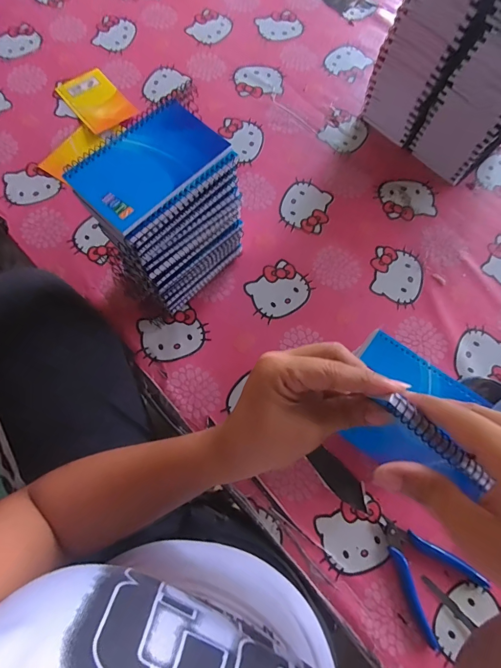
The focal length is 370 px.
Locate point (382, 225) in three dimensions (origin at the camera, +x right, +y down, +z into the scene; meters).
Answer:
(0.191, -0.157, 0.543)

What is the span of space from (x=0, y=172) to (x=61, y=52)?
0.256 metres

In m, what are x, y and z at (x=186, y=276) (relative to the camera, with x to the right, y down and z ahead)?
(-0.077, -0.069, 0.448)

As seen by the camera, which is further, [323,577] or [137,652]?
[323,577]

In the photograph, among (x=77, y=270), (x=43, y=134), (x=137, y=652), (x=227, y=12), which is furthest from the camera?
(x=227, y=12)

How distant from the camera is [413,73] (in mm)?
506

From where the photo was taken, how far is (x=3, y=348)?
1.269 feet

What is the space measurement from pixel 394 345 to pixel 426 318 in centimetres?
14.5

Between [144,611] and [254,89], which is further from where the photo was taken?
[254,89]

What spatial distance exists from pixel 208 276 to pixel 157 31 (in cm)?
50.1

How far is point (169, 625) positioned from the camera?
0.194m

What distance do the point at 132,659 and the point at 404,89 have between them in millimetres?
669

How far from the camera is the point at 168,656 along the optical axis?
0.179 m

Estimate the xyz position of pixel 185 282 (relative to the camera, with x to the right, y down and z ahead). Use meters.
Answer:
(-0.079, -0.063, 0.458)

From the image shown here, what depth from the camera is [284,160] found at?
1.901ft

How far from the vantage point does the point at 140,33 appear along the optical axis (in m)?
0.655

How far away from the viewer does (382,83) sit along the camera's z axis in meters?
0.547

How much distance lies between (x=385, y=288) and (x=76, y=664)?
0.483 metres

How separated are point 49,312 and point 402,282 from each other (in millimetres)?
445

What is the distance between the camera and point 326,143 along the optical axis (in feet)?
1.939

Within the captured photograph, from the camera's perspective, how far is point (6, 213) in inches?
20.82

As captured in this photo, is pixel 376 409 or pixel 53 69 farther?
pixel 53 69

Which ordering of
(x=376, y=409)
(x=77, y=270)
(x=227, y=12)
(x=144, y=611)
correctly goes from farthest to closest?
(x=227, y=12) > (x=77, y=270) > (x=376, y=409) > (x=144, y=611)
